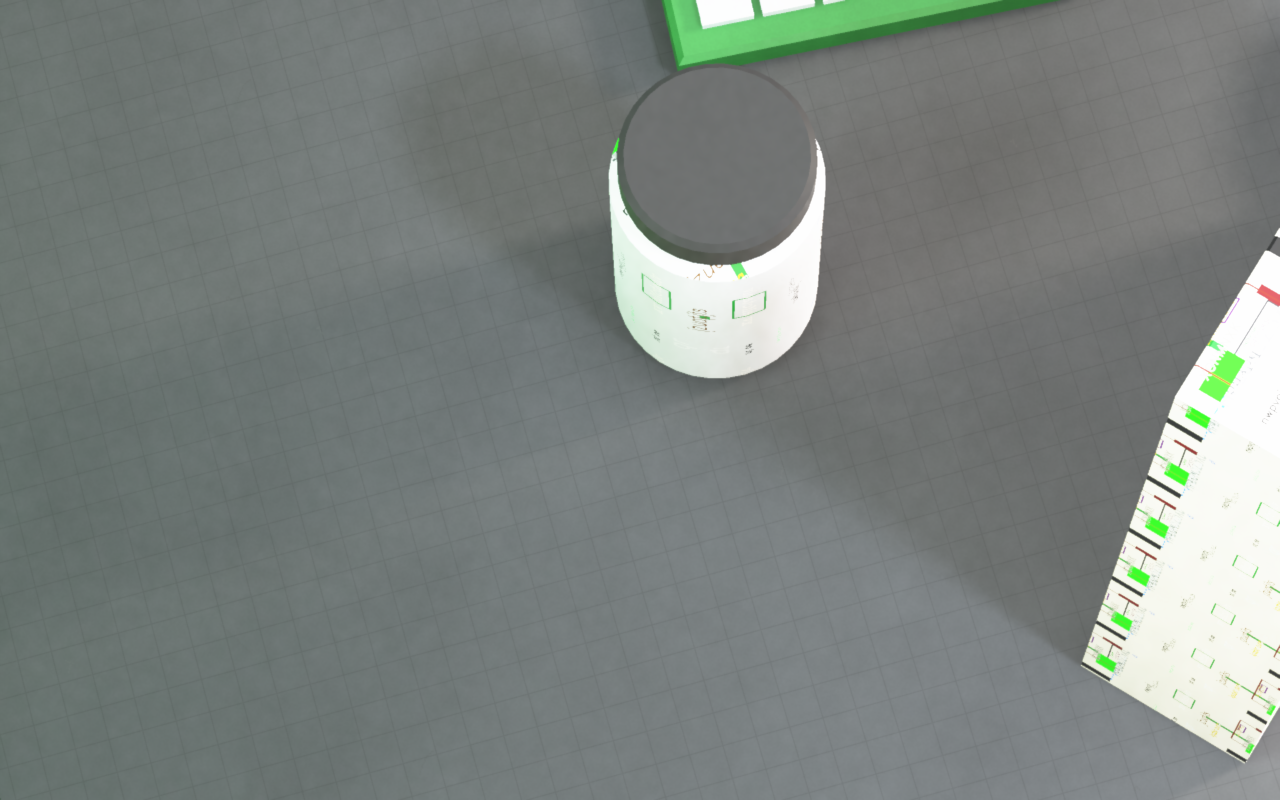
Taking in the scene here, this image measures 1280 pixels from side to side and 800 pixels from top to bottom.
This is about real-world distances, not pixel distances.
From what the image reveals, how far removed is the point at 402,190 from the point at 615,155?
12.2 centimetres

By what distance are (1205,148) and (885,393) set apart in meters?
0.126

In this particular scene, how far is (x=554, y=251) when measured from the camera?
1.350 m

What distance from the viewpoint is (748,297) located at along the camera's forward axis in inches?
49.62

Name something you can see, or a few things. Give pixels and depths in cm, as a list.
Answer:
- jar (716,220): 122.7 cm

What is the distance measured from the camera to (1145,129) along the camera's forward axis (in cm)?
135.8

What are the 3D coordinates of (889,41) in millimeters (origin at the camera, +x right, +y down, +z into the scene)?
(77, -111, 1368)

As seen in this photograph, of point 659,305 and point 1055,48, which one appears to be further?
point 1055,48

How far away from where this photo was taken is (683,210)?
1.228 m

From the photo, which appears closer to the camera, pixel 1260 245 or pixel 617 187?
pixel 617 187

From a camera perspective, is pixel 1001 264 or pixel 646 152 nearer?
pixel 646 152

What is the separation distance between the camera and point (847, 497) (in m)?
1.326

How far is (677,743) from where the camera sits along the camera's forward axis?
1.305 meters

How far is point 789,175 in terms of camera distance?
1230 mm

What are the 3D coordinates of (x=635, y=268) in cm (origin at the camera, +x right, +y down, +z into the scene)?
(-0.1, -3.8, 126.6)

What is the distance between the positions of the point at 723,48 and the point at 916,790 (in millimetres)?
235

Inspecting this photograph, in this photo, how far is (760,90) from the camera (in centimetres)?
123.8
